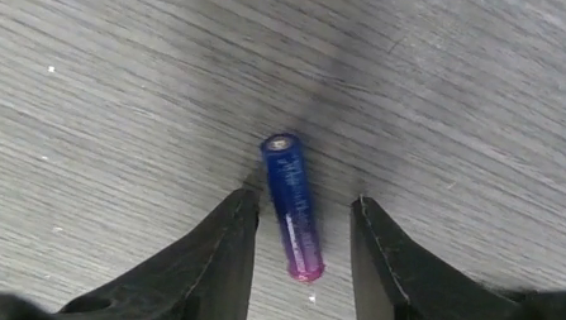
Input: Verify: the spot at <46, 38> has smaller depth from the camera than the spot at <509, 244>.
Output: yes
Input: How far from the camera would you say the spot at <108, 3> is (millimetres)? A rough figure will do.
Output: about 125 mm
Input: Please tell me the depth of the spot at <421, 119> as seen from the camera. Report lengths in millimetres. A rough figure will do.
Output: about 139 mm
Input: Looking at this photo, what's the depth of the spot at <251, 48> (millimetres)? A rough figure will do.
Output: about 130 mm
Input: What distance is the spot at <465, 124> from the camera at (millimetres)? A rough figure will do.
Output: about 139 mm
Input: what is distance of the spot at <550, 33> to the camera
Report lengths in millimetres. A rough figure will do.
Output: about 126 mm
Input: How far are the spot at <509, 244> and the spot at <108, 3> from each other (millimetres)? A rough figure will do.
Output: about 128 mm
